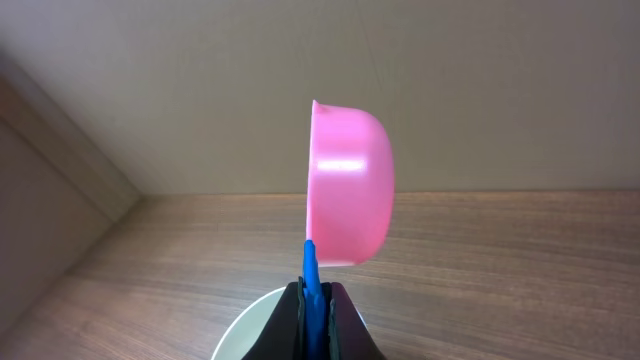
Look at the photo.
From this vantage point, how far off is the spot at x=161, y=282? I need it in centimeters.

61.8 centimeters

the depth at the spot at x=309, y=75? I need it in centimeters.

45.7 centimeters

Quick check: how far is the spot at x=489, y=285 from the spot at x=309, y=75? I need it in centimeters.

35.2 centimeters

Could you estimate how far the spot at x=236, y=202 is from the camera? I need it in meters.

0.727 meters

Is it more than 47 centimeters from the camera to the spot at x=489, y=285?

no

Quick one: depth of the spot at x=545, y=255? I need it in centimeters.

37.3 centimeters

